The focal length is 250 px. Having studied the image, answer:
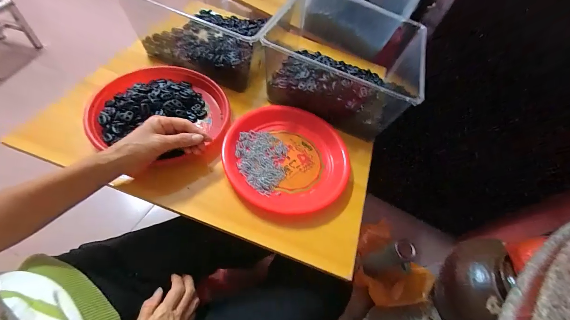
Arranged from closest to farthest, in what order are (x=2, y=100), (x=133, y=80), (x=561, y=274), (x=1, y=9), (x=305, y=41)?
1. (x=561, y=274)
2. (x=133, y=80)
3. (x=305, y=41)
4. (x=1, y=9)
5. (x=2, y=100)

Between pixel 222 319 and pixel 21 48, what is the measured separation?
1.61 meters

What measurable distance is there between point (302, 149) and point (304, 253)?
19.7 centimetres

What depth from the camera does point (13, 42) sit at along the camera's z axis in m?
1.19

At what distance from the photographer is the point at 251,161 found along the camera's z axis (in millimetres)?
448

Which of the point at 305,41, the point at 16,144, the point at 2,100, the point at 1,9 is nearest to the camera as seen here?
the point at 16,144

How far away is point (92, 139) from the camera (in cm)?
40.3

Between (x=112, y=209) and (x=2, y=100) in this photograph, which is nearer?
(x=112, y=209)

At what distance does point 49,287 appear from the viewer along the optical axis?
11.66 inches

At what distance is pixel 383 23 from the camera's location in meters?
0.66

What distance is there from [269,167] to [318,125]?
15.0cm

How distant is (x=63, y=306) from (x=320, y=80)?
19.49 inches

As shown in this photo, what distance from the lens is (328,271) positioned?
1.229ft

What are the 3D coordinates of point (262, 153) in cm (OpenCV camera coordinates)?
(-4.3, -1.3, 46.2)

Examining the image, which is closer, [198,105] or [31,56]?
[198,105]

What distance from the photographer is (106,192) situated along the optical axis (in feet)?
1.52

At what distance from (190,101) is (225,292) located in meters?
0.38

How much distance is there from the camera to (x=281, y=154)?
0.47m

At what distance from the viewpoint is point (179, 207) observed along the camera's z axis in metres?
0.39

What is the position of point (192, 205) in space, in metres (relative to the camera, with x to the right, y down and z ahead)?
(-0.148, 0.073, 0.397)

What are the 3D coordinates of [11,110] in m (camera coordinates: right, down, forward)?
(-1.676, -0.300, 1.517)

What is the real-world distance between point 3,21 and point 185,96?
137.0cm

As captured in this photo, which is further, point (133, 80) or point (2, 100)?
point (2, 100)
